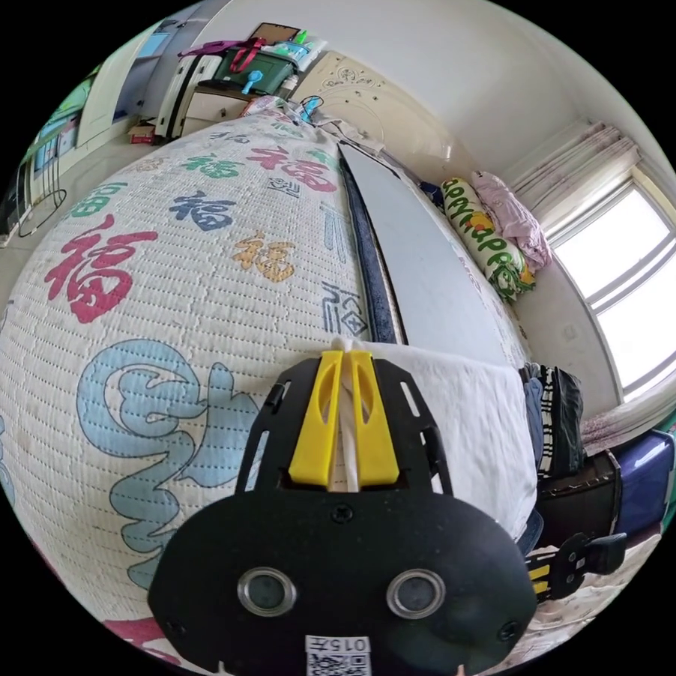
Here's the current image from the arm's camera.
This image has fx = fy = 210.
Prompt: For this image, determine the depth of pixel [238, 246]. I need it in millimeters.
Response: Roughly 220 millimeters.

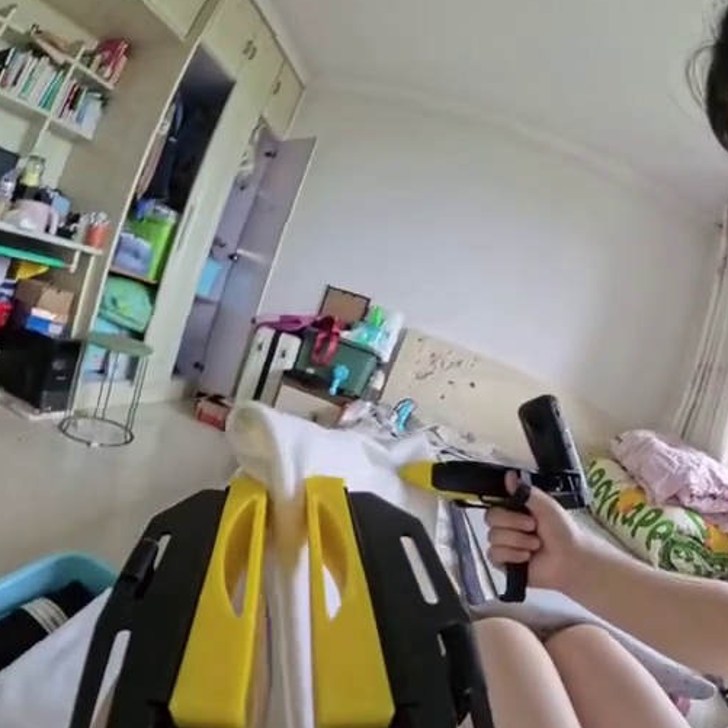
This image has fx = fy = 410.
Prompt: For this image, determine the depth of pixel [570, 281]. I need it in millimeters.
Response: Roughly 2983 millimeters.

